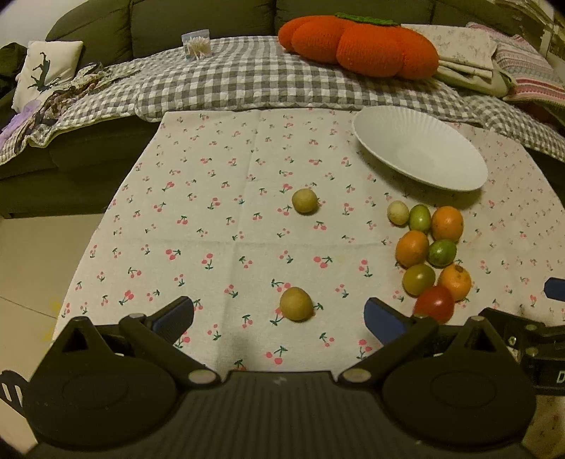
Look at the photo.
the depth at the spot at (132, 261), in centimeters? 24.9 cm
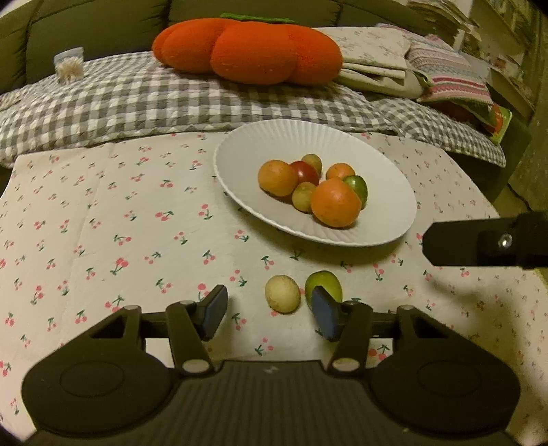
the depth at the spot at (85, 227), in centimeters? 19.9 cm
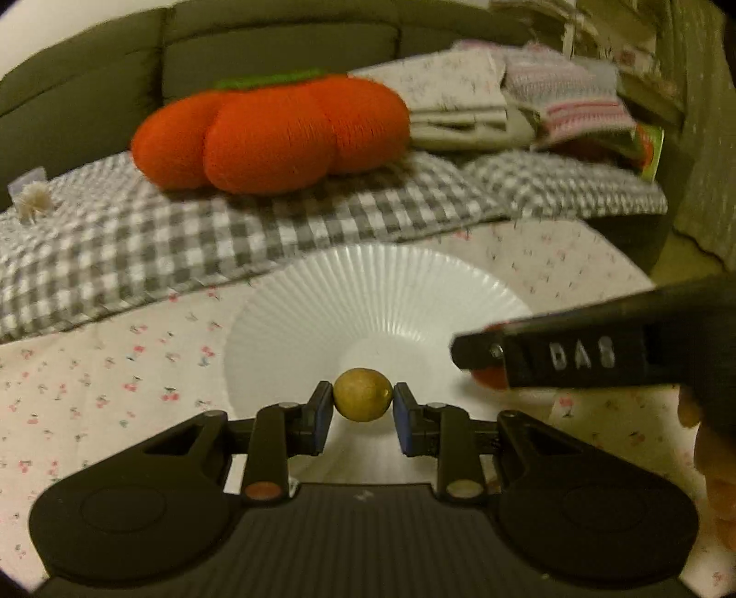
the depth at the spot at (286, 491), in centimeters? 6.0 cm
